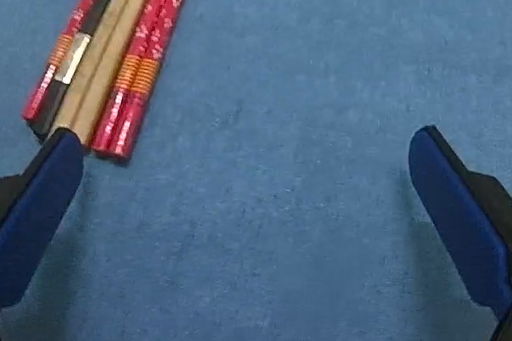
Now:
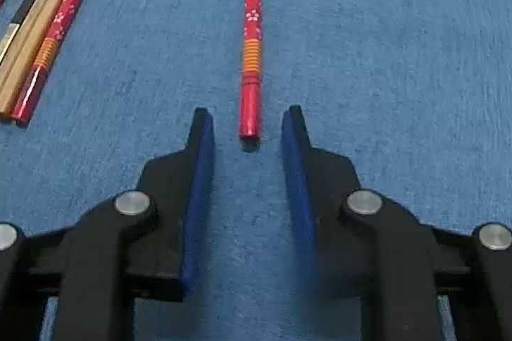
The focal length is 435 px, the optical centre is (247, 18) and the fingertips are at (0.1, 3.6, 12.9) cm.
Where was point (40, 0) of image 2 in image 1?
[114, 8]
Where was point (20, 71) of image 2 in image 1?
[101, 92]
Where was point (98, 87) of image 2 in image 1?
[199, 116]
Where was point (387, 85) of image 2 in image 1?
[490, 123]
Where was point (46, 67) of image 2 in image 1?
[143, 94]
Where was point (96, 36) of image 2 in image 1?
[189, 56]
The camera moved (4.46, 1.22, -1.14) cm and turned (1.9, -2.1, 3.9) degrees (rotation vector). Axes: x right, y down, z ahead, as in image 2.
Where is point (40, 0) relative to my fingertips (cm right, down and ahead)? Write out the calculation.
In image 1: (114, 8)
Lens distortion: too large to triangulate
Depth ≈ 17.1 cm
Right of the camera ≈ -8.9 cm
Down from the camera ≈ -0.8 cm
From the fingertips = (right, down, depth) − fingertips = (-8.9, -0.8, 17.1) − (0.1, 3.6, 12.9) = (-9.0, -4.4, 4.2) cm
Between the fingers? no
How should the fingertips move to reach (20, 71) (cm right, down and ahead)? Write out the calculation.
In image 1: (101, 92)
Lens distortion: too large to triangulate
Depth ≈ 14.8 cm
Right of the camera ≈ -8.6 cm
Down from the camera ≈ 2.0 cm
From the fingertips = (right, down, depth) − fingertips = (-8.6, 2.0, 14.8) − (0.1, 3.6, 12.9) = (-8.7, -1.6, 1.9) cm
Between the fingers? no
